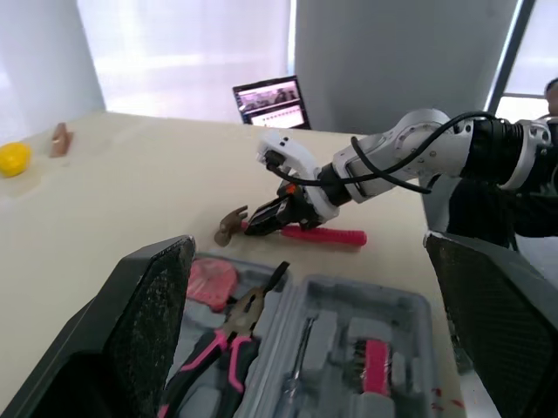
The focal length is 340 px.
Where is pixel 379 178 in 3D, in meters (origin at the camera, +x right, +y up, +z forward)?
(0.095, 0.033, 0.340)

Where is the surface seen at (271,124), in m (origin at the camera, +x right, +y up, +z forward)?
(-0.037, 0.272, 1.073)

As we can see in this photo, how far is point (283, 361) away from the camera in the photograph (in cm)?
25.5

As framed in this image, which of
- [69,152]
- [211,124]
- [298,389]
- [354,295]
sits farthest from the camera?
[211,124]

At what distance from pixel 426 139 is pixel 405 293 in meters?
0.14

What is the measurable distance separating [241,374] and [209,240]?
189 millimetres

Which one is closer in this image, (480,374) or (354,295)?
(480,374)

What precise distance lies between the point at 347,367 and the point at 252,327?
8.2 cm

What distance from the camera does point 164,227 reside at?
43.1 cm

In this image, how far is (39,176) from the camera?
0.56 meters

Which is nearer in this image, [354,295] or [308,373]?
[308,373]

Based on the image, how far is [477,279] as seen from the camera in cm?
7.8

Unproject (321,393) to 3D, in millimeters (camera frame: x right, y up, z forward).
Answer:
(27, -132, 247)

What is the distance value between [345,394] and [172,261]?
0.700 ft

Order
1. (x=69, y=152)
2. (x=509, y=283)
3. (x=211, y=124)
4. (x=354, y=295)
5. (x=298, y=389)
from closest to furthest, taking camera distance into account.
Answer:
(x=509, y=283), (x=298, y=389), (x=354, y=295), (x=69, y=152), (x=211, y=124)

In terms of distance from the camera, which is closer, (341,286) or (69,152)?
(341,286)

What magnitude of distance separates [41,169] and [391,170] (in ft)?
1.92

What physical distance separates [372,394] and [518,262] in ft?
0.65

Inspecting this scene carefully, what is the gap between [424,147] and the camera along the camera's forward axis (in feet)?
1.00

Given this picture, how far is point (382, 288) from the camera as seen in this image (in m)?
0.32

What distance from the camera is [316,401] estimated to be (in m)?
0.24

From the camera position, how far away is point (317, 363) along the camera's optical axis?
25.7cm

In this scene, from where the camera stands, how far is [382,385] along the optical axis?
240mm
